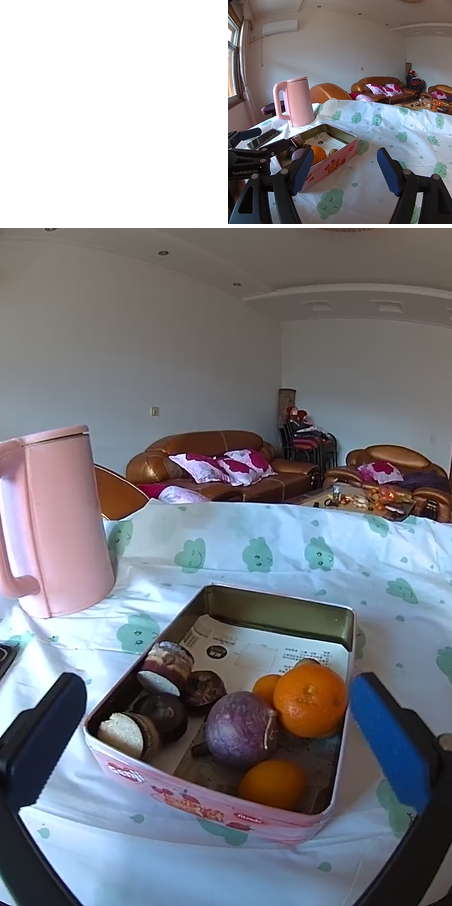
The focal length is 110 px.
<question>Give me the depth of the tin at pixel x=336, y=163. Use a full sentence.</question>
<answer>The z-distance from the camera to the tin at pixel x=336, y=163 is 9.0 in.</answer>
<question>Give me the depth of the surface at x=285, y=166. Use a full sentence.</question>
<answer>The z-distance from the camera to the surface at x=285, y=166 is 9.5 in.</answer>
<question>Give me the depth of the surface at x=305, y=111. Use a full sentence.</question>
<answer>The z-distance from the camera to the surface at x=305, y=111 is 18.9 in.</answer>
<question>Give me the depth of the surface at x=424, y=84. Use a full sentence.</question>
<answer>The z-distance from the camera to the surface at x=424, y=84 is 125.1 in.</answer>
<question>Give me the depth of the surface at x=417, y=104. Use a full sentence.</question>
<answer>The z-distance from the camera to the surface at x=417, y=104 is 64.7 in.</answer>
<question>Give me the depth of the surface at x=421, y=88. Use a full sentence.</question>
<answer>The z-distance from the camera to the surface at x=421, y=88 is 124.3 in.</answer>
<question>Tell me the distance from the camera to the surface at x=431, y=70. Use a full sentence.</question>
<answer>The camera is separated from the surface at x=431, y=70 by 112.6 in.</answer>
